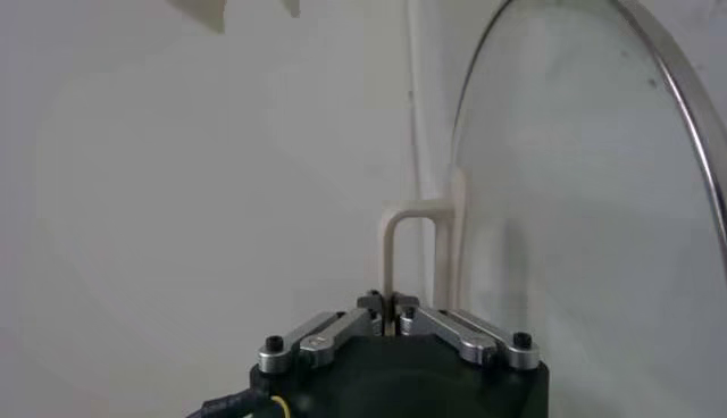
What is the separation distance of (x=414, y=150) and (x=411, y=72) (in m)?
0.113

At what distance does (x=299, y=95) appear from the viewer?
21.70 inches

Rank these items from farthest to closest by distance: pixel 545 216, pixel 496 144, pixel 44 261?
pixel 44 261, pixel 496 144, pixel 545 216

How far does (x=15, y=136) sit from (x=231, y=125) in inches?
12.43

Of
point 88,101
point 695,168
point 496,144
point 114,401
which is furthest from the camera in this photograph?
point 114,401

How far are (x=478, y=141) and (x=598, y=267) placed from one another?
0.454 feet

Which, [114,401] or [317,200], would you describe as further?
[114,401]

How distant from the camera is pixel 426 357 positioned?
6.26 inches

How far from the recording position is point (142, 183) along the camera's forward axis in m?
0.566

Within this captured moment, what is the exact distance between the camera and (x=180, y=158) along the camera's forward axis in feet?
1.842

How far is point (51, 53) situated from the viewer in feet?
1.716

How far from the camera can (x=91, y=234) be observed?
1.909 ft

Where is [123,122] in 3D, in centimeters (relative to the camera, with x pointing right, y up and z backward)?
(-36.0, 13.3, -54.6)

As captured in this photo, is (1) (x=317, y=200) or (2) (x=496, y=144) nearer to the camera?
(2) (x=496, y=144)

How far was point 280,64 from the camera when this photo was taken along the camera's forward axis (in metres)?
0.541

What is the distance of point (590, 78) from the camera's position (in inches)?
5.55

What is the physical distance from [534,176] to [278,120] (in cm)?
44.4

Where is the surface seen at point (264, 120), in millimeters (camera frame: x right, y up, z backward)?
(-154, 137, -558)

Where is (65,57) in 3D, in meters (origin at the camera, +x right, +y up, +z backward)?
(-0.429, 0.220, -0.525)

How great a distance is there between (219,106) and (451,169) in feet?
1.218

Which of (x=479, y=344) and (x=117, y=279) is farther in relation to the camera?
(x=117, y=279)

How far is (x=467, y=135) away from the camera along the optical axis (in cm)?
28.6

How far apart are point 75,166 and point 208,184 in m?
0.196
